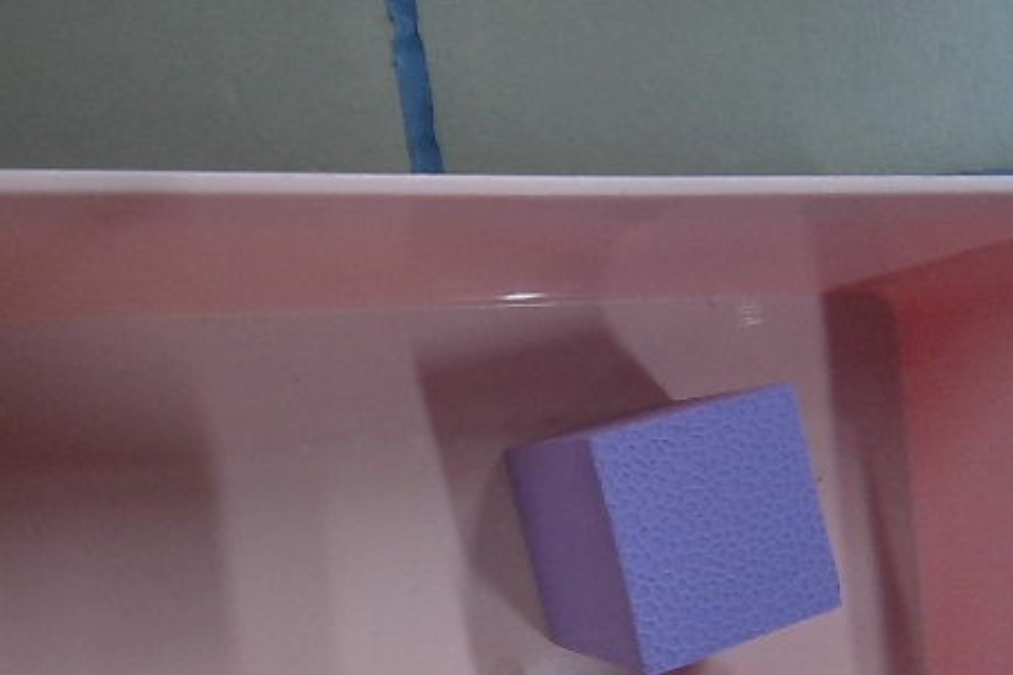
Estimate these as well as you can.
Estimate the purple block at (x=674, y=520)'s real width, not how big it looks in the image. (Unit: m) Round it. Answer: Close to 0.08 m.
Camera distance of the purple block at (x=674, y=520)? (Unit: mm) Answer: It's 258 mm away.
